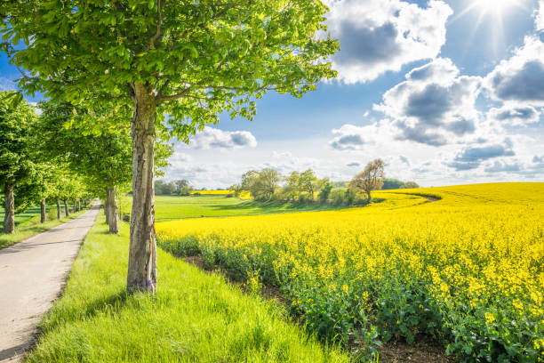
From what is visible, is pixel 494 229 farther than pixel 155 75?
Yes

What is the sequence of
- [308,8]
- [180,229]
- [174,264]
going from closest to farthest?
[308,8]
[174,264]
[180,229]

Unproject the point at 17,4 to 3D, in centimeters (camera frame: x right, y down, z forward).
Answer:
(-445, -310, 406)

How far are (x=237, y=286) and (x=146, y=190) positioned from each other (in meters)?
3.04

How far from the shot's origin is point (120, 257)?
8852 mm

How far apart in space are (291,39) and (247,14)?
1.06 m

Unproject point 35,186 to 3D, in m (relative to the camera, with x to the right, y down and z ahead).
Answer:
(-21.33, 0.44, 20.92)

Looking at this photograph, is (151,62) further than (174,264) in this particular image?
No

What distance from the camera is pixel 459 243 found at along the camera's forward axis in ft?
24.1

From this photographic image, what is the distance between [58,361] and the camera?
298 centimetres

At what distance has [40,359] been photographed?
312 centimetres

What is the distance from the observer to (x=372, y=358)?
133 inches

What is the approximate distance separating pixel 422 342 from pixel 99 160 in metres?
17.8

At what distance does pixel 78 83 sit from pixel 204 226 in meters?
15.8

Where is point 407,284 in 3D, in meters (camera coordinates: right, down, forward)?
(2.68, 2.03, 4.60)

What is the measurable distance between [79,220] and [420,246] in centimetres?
4228

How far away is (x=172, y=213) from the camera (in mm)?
54562

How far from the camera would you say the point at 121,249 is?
35.1ft

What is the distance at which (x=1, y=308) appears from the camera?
17.6 ft

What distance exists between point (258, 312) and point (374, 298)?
2.45 m

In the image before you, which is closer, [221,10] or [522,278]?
[522,278]

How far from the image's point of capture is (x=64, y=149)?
14.0 meters

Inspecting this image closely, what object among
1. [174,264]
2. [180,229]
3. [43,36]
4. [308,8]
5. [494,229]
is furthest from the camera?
[180,229]
